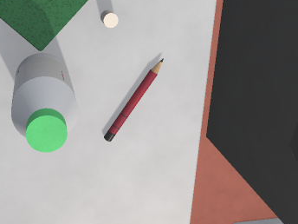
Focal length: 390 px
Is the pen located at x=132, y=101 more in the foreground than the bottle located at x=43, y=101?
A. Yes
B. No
B
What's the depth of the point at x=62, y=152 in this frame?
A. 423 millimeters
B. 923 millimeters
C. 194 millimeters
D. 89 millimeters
A
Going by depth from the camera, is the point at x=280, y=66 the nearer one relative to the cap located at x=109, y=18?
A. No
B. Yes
A
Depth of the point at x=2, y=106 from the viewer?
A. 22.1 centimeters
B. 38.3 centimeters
B
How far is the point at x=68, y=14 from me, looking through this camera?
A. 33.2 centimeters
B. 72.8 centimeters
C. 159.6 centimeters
A
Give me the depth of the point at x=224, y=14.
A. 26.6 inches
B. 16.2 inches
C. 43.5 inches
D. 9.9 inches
C
